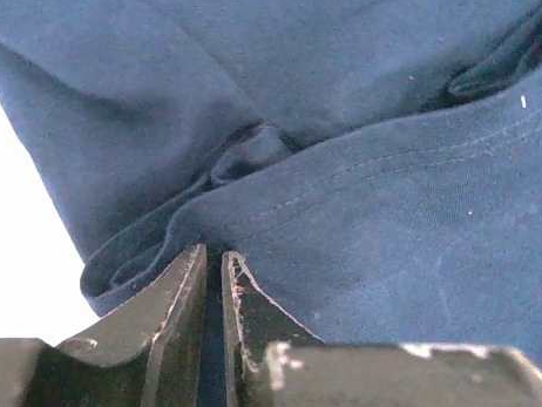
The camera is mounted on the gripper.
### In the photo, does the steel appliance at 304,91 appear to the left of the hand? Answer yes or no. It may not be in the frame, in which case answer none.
none

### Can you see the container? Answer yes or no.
No.

